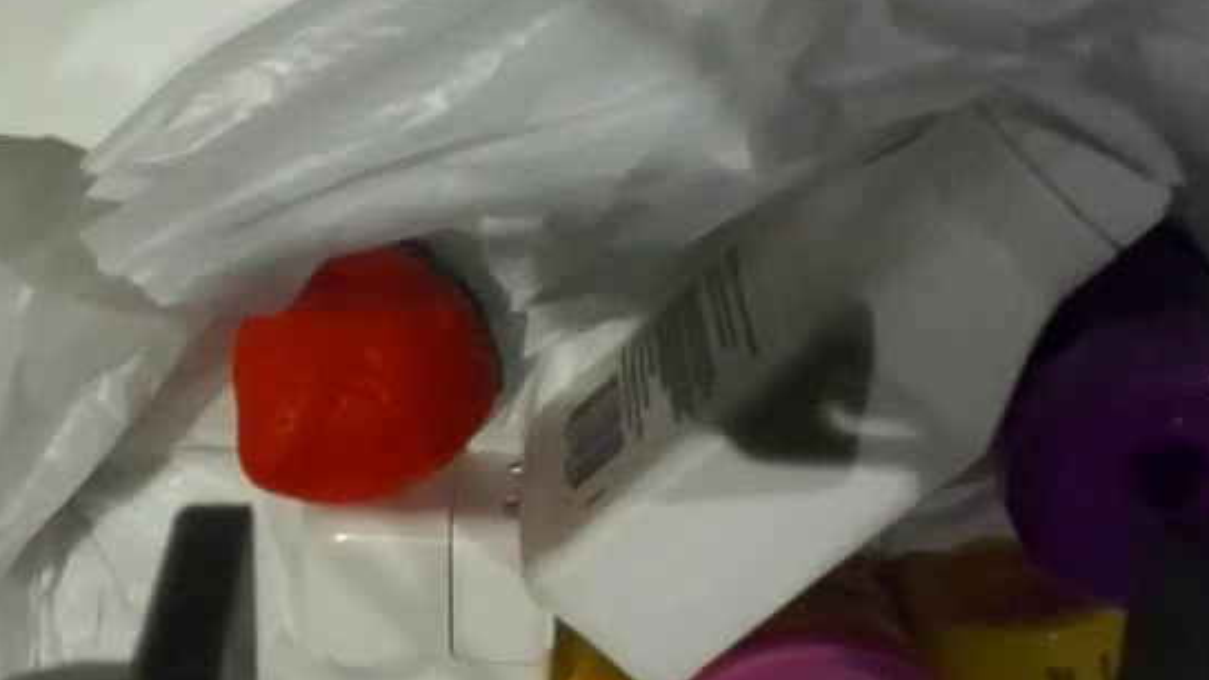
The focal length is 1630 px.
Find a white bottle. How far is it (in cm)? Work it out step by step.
Location: (910, 265)
Opposite edges: (532, 588), (1104, 152)
Span in pixels = √((1104 − 532)² + (588 − 152)²) = 719 px
True span ≈ 10.4 cm
Depth = focal length × true span ÷ span in pixels = 1630 × 10.4 ÷ 719 = 23.6 cm
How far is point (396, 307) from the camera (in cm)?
25.7
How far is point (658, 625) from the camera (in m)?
0.252
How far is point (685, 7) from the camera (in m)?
0.218
